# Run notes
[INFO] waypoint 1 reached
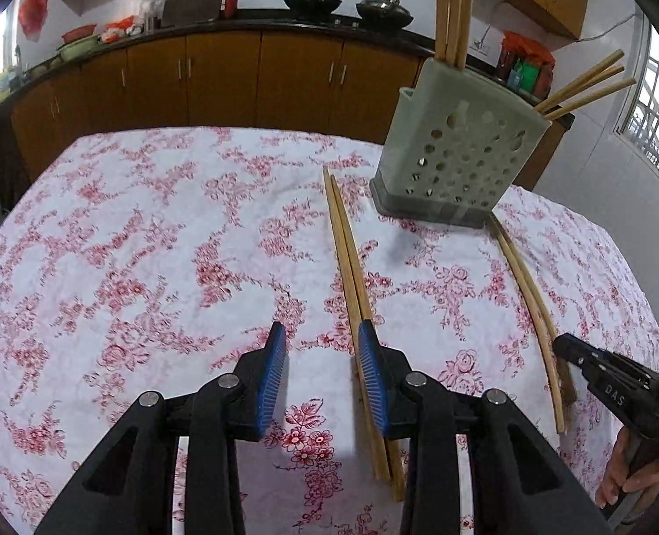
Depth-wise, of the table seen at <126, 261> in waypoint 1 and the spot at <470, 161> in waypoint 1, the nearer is the table seen at <126, 261> in waypoint 1.
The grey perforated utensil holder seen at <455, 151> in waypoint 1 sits 184 mm from the camera.
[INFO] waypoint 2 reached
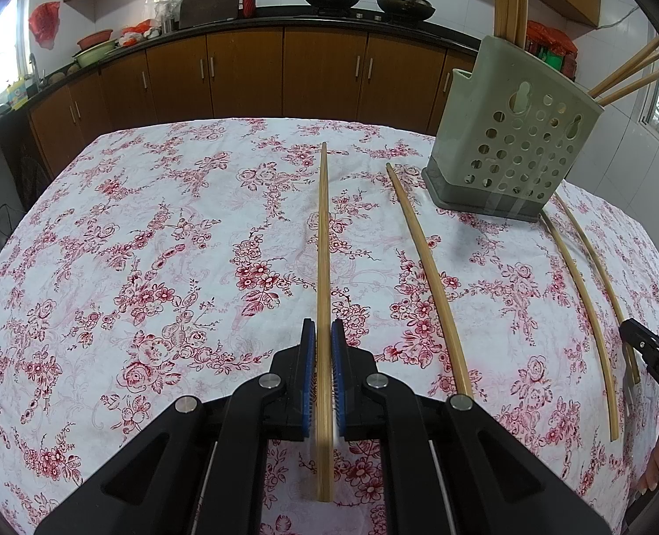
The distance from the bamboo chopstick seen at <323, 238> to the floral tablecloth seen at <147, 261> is 114 mm.
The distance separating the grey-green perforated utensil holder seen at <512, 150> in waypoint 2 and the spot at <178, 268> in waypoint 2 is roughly 243 mm.
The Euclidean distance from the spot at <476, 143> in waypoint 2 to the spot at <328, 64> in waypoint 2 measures 1174 mm.
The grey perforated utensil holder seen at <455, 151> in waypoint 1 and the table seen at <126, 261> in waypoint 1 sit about 264 mm from each other.
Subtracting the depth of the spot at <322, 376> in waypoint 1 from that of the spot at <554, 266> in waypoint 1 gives 115 mm.
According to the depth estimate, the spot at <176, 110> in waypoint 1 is 1077 mm from the camera.
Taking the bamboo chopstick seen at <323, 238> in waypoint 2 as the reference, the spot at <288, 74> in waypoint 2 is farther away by 852 mm.
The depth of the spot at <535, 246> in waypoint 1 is 269 mm.
